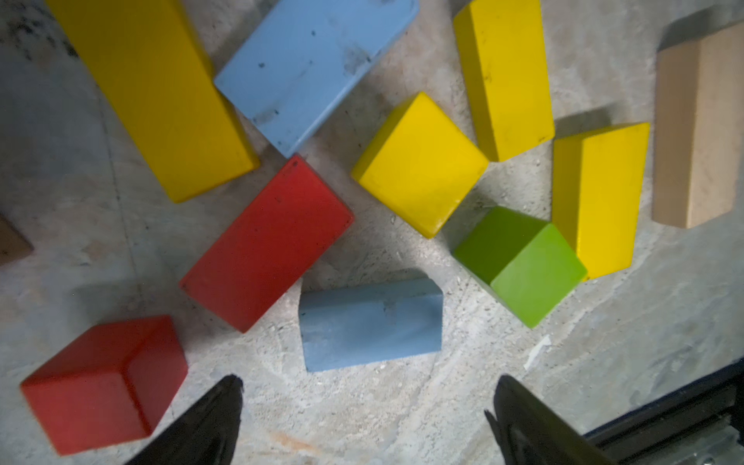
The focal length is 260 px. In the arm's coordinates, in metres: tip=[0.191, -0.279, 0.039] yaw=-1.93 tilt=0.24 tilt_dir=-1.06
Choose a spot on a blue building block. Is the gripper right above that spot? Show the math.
Blue building block: at (369, 324)
Spot straight below the gripper: (360, 349)
Error right in the picture ≈ 0.003 m
Error up in the picture ≈ 0.011 m
Picture right, in the arm's axes = (cos(yaw), sin(yaw)) = (cos(-1.93), sin(-1.93)) = (-0.352, -0.936)
Picture up, in the arm's axes = (-sin(yaw), cos(yaw)) = (0.936, -0.352)
Move = error right × picture right + error up × picture up = 0.003 × (-0.352, -0.936) + 0.011 × (0.936, -0.352) = (0.009, -0.007) m
Goal = tip + move = (0.191, -0.279) + (0.009, -0.007) = (0.200, -0.286) m
Distance to move = √(0.009² + (-0.007)²) = 0.011 m
Lined up (within 0.02 m)? 0.011 < 0.02, so yes
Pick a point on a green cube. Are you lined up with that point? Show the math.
Green cube: at (523, 265)
Spot straight below the gripper: (360, 349)
Error right in the picture ≈ 0.058 m
Error up in the picture ≈ 0.039 m
Picture right, in the arm's axes = (cos(yaw), sin(yaw)) = (cos(-1.93), sin(-1.93)) = (-0.352, -0.936)
Picture up, in the arm's axes = (-sin(yaw), cos(yaw)) = (0.936, -0.352)
Move = error right × picture right + error up × picture up = 0.058 × (-0.352, -0.936) + 0.039 × (0.936, -0.352) = (0.016, -0.068) m
Goal = tip + move = (0.191, -0.279) + (0.016, -0.068) = (0.207, -0.347) m
Distance to move = √(0.016² + (-0.068)²) = 0.070 m
Lined up (within 0.02 m)? 0.070 ≥ 0.02, so no
